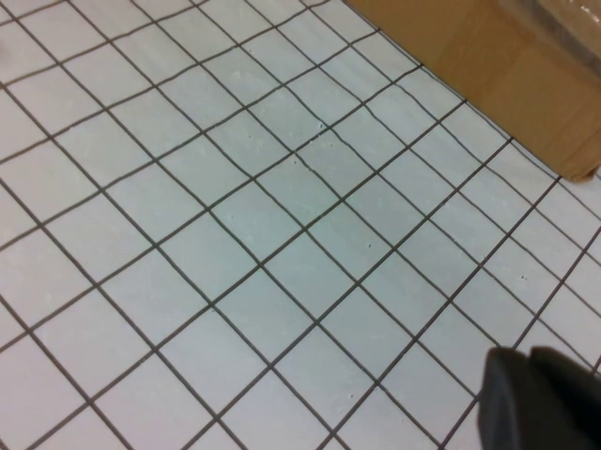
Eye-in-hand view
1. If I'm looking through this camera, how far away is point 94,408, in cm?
27.9 cm
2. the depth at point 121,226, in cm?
33.0 cm
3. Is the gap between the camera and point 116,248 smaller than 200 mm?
nope
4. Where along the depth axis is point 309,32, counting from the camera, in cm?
45.5 cm
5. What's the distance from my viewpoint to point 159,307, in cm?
31.1 cm
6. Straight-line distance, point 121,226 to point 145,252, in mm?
21 mm
